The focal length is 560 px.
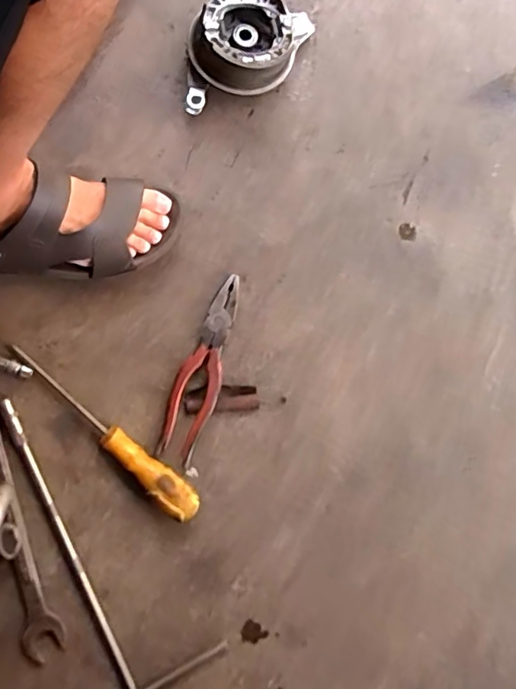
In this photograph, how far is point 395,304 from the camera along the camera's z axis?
0.649 m

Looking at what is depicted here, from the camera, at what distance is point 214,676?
24.75 inches

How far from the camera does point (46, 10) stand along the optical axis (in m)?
0.267

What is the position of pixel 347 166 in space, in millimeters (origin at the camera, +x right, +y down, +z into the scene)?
(103, -209, 641)

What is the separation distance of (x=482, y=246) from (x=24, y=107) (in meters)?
0.521

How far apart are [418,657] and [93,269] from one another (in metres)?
0.498

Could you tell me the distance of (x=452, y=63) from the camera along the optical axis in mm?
663

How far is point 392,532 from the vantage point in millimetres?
653

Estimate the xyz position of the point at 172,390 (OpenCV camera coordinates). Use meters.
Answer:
(-0.094, 0.042, 0.615)

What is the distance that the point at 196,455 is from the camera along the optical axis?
0.625 meters

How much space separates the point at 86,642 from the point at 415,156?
617 mm

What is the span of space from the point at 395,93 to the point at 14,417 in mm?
569

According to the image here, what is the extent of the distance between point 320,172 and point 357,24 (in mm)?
204

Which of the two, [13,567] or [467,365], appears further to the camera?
[467,365]

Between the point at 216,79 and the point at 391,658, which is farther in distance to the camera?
the point at 391,658

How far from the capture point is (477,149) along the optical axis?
0.660 meters

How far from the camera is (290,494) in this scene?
63.7 centimetres

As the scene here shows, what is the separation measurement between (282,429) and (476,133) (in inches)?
16.02

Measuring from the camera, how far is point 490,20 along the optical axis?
0.667 metres

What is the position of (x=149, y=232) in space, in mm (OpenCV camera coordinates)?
(-116, -121, 575)

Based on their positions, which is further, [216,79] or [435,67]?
[435,67]
